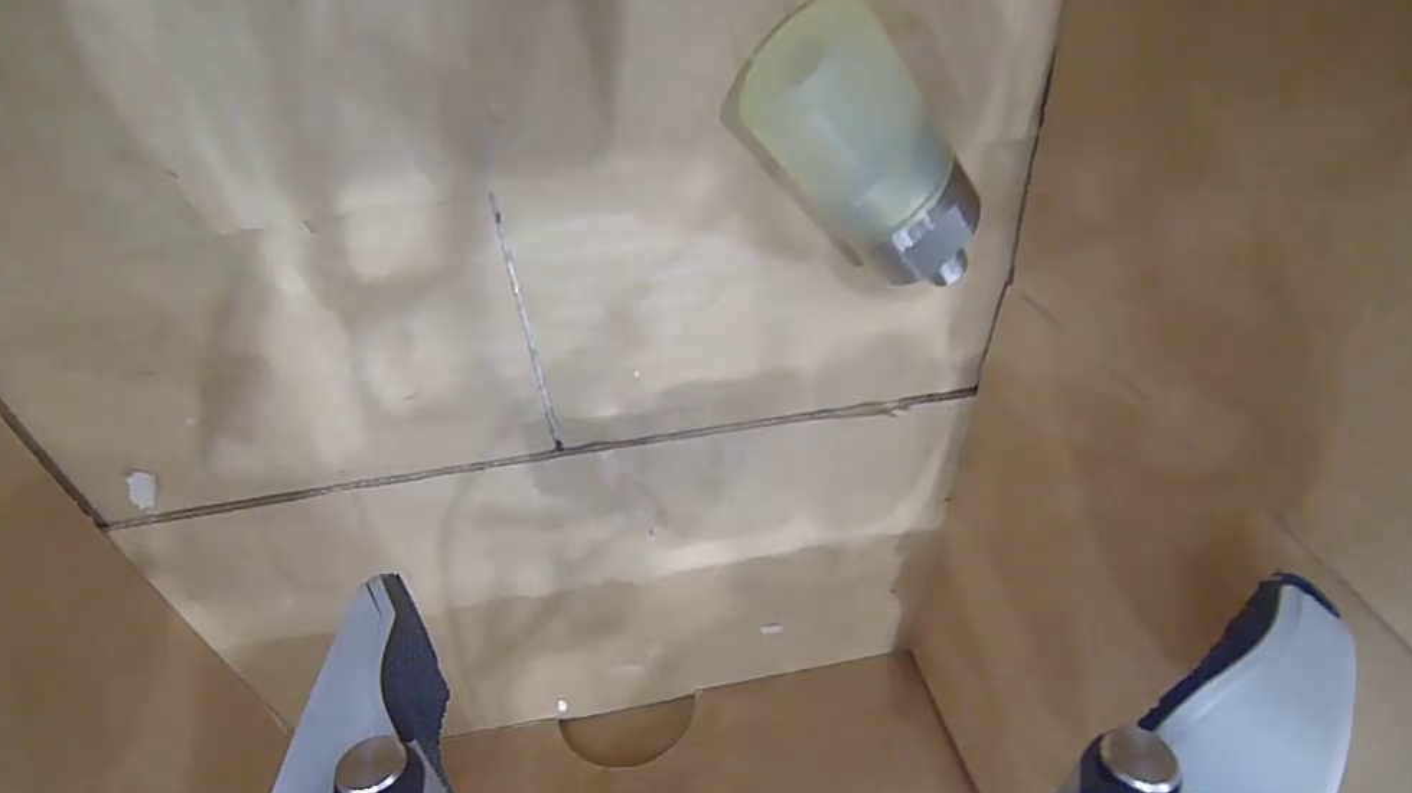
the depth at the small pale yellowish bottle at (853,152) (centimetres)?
It's roughly 13.3 cm from the lens.
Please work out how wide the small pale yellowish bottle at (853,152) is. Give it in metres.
It measures about 0.031 m.
